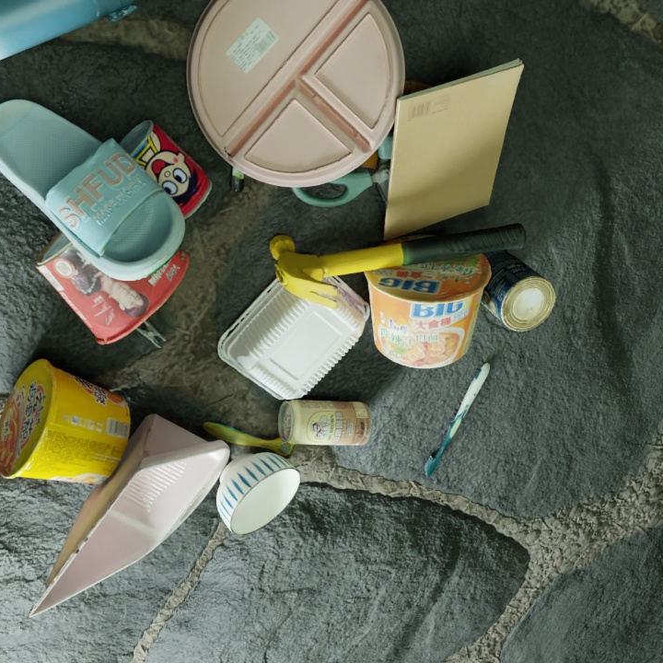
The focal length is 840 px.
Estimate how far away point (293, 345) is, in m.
1.018
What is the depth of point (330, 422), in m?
1.090
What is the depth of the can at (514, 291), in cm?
107.1
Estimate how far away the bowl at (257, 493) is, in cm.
111.5
